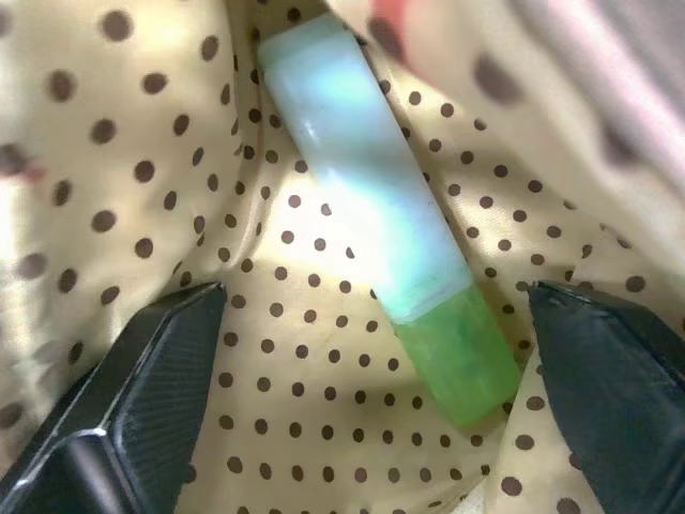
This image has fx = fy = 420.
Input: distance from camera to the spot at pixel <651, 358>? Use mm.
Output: 63
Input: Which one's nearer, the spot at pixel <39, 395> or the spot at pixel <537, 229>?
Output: spot at pixel <39, 395>
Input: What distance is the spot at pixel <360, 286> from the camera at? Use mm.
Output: 108
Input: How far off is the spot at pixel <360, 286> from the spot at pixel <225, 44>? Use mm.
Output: 62
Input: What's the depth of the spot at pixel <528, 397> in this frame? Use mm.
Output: 92
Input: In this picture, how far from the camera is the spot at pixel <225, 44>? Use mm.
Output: 76
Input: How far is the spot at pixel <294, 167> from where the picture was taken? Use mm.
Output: 109
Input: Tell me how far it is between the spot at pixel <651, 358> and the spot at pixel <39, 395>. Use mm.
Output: 93
